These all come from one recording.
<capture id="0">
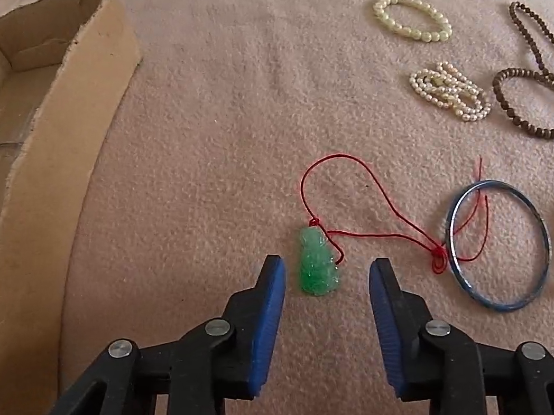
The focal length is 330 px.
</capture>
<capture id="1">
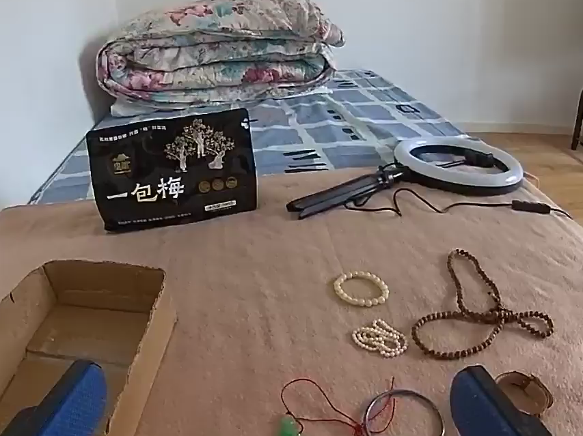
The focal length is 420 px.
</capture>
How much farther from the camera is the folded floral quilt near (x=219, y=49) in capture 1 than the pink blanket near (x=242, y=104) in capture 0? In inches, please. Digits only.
38.0
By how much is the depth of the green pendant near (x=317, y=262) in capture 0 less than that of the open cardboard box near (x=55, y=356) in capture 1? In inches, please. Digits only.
9.8
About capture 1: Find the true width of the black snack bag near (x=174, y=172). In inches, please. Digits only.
6.1
